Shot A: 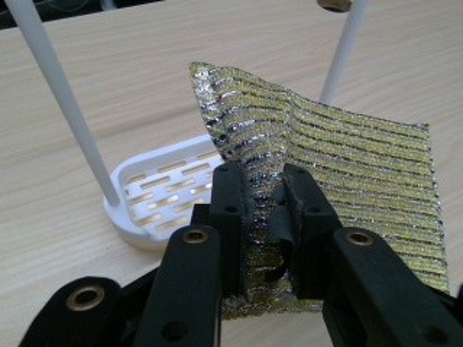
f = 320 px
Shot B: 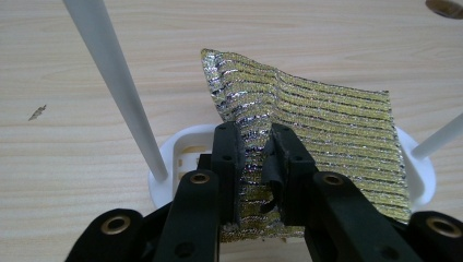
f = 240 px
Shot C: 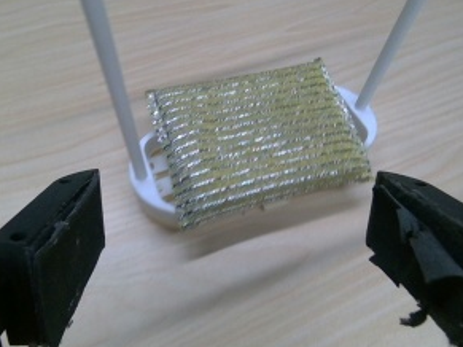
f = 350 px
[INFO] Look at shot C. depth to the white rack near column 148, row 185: 0.204 m
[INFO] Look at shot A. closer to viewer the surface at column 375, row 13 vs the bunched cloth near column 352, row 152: the bunched cloth near column 352, row 152
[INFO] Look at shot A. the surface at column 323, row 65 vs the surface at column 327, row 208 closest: the surface at column 327, row 208
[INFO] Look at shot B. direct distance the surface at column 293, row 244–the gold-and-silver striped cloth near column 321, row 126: 0.072 m
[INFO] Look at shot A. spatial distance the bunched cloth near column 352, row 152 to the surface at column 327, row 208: 0.061 m
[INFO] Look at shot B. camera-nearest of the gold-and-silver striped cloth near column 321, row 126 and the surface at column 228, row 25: the gold-and-silver striped cloth near column 321, row 126
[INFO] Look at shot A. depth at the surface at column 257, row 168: 0.108 m
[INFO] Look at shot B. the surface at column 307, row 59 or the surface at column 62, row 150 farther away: the surface at column 307, row 59
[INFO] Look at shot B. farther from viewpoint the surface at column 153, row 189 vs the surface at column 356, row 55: the surface at column 356, row 55
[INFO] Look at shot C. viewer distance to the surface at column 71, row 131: 0.253 m
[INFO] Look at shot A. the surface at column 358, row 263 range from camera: 0.063 m
